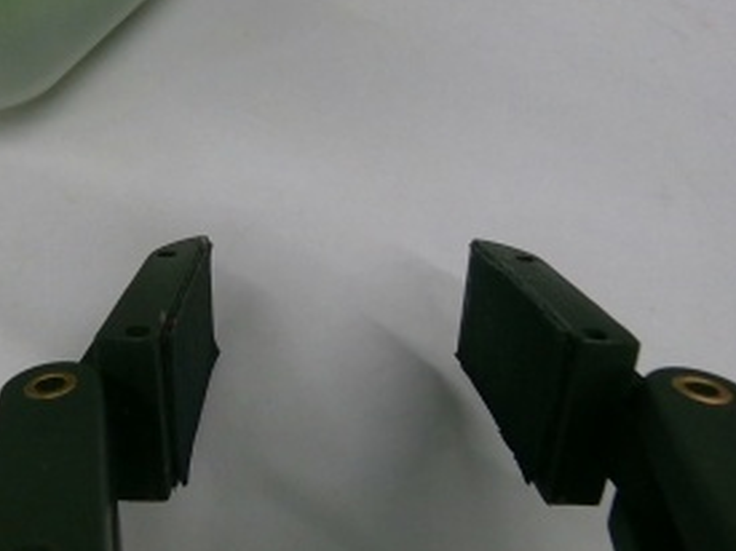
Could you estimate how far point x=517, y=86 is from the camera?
169 millimeters
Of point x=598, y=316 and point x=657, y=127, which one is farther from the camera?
point x=657, y=127
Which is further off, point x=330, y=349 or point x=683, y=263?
point x=683, y=263
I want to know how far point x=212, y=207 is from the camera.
122 millimeters
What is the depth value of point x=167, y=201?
119 millimeters
